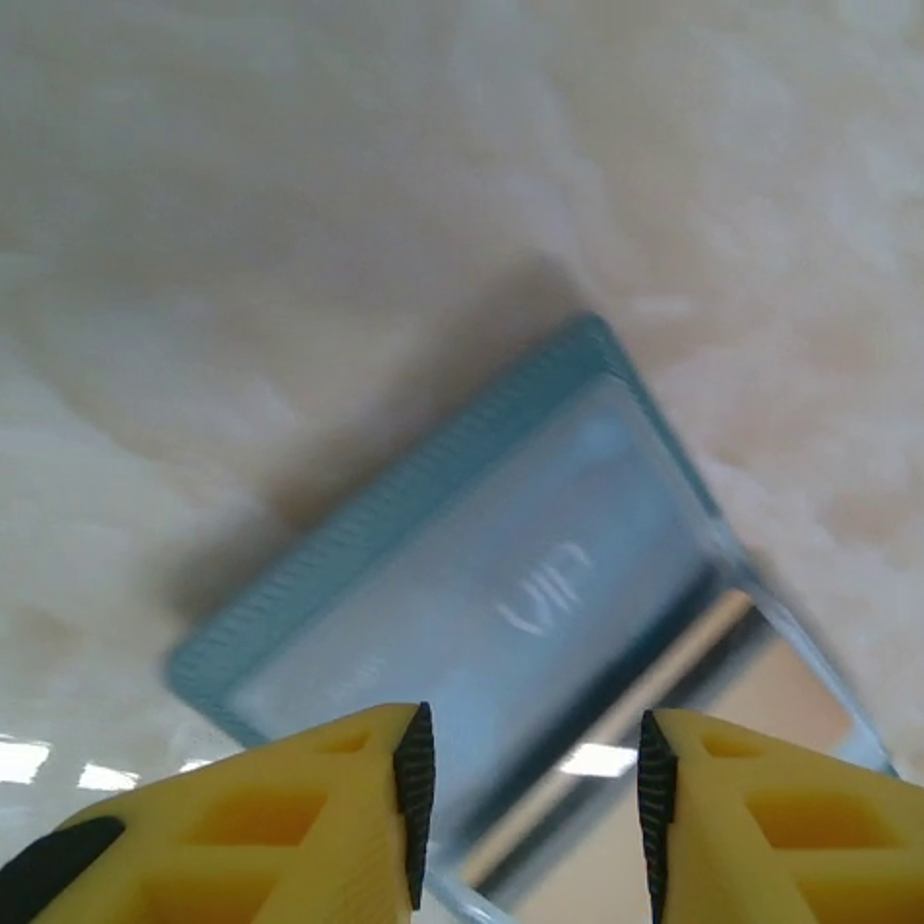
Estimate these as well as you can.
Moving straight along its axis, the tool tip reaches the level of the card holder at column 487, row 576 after 2.2 in.
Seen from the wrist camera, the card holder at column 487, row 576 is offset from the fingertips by 0.4 in left.
